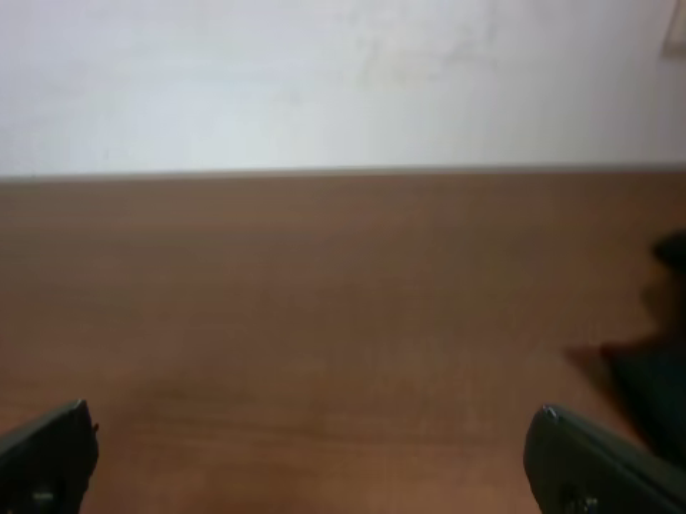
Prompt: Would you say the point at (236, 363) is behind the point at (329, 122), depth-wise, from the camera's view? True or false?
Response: false

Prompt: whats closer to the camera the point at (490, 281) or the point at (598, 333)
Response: the point at (598, 333)

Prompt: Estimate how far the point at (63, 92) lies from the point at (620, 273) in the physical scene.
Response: 0.659 m

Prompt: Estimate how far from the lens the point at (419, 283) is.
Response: 0.411 m

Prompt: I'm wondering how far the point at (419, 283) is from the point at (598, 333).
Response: 0.139 m

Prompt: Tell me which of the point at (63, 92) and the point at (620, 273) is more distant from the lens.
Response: the point at (63, 92)

